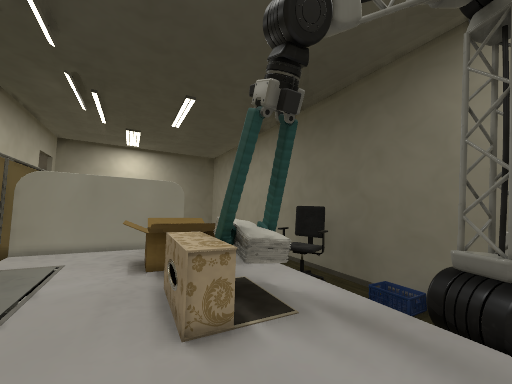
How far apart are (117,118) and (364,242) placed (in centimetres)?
511.3

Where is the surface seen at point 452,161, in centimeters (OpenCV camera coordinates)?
(183.3, -28.4, 210.1)

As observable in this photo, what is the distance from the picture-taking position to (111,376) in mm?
248

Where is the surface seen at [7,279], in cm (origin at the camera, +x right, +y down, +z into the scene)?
(-59.0, 20.8, 53.5)

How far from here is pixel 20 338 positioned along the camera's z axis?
1.024 ft

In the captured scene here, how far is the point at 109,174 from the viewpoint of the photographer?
264.87 inches

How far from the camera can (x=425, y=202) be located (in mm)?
2275

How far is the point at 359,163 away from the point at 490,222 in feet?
8.724

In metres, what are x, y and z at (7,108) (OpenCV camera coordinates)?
(-4.098, -1.377, 3.714)

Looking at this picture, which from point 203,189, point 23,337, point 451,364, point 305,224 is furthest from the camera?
point 203,189

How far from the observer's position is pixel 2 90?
3.546 meters

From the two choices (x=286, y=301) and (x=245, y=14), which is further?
(x=245, y=14)

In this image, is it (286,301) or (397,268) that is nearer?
(286,301)

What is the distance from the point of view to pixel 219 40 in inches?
94.46

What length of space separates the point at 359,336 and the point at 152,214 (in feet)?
2.930

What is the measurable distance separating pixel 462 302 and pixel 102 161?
8024mm

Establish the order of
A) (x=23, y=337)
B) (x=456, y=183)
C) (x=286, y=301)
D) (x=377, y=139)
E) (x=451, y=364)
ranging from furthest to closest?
1. (x=377, y=139)
2. (x=456, y=183)
3. (x=286, y=301)
4. (x=23, y=337)
5. (x=451, y=364)

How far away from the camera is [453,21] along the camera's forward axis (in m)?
2.080

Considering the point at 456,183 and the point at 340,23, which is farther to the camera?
the point at 456,183

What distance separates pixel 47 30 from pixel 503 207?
11.404 feet

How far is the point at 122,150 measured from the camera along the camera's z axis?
6919mm

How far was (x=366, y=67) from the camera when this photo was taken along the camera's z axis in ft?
9.139

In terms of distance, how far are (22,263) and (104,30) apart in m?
2.611
